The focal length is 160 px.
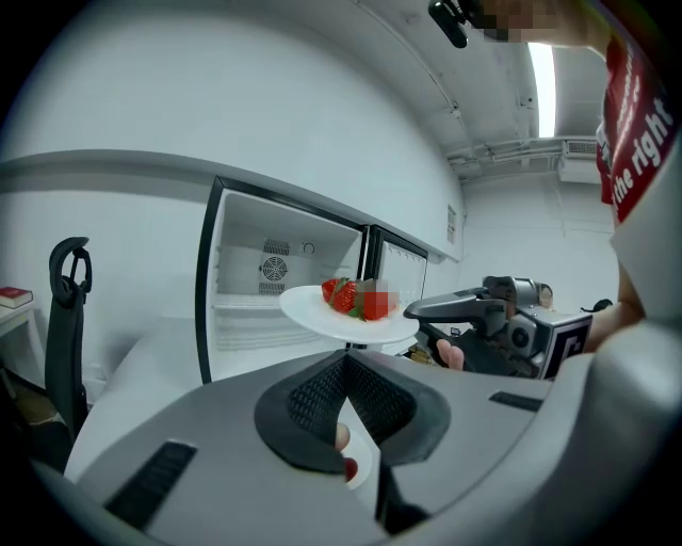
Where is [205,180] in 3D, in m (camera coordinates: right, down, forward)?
(-0.683, -0.454, 0.588)

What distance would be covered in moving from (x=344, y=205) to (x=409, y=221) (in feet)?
2.47

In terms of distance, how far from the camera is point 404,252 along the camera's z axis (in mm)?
587

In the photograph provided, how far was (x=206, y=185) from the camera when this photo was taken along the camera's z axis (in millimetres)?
595

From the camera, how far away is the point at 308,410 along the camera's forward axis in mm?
66

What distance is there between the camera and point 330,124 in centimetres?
80.1

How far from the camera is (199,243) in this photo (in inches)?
9.31

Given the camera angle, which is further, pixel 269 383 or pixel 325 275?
pixel 325 275

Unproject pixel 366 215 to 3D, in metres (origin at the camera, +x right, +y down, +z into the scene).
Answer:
(0.160, -0.393, 1.082)

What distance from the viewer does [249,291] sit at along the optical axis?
1.596 feet

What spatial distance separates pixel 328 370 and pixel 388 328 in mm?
84

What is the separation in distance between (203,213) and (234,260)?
44.7cm

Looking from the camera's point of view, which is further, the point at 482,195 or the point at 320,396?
the point at 482,195

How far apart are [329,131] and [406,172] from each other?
2.783ft

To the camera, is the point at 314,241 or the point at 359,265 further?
the point at 314,241

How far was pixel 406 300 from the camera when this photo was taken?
636mm

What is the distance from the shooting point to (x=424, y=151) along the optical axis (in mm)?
1541
